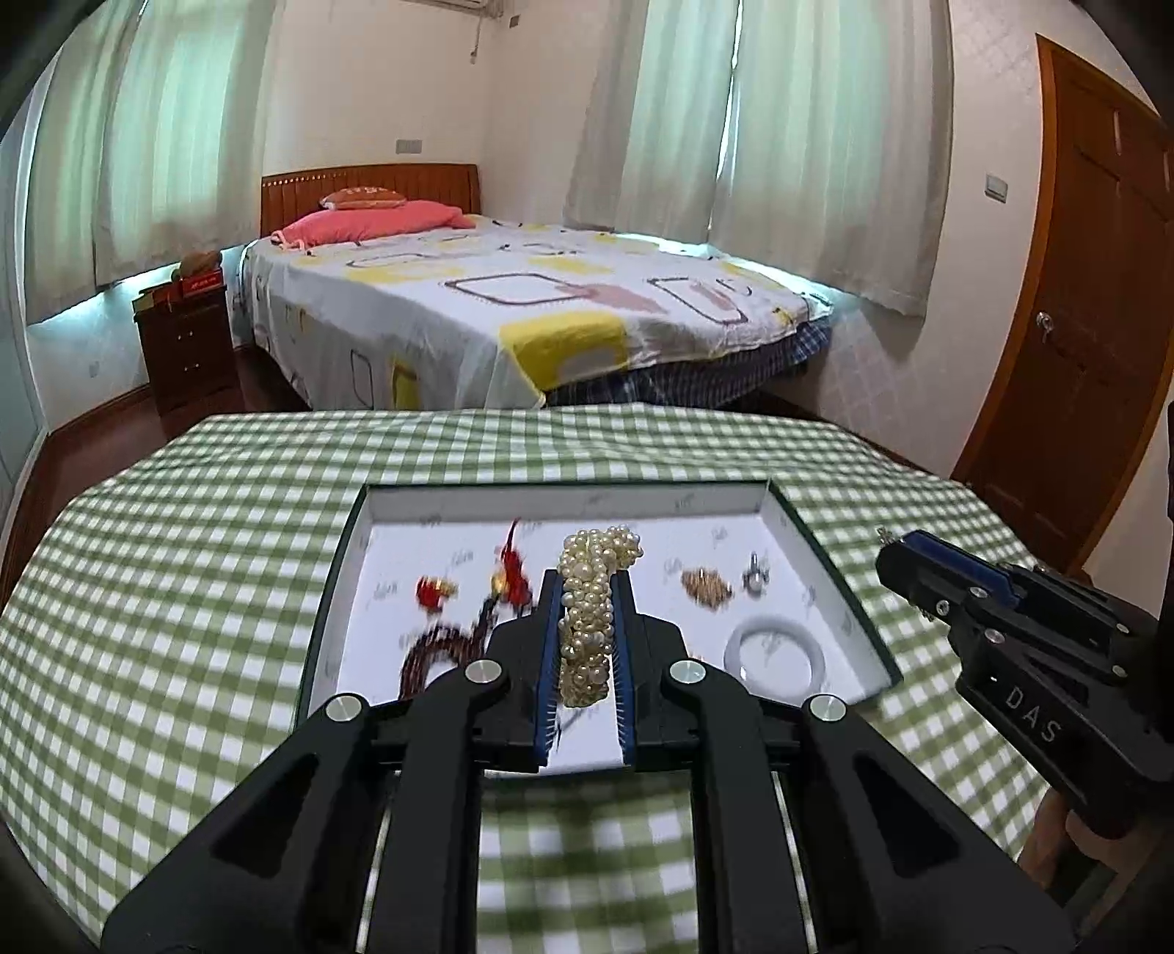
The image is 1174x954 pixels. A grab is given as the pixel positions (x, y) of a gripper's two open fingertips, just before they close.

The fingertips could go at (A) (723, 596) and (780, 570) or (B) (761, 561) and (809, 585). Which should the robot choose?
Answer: A

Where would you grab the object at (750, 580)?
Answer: [[740, 605], [762, 561]]

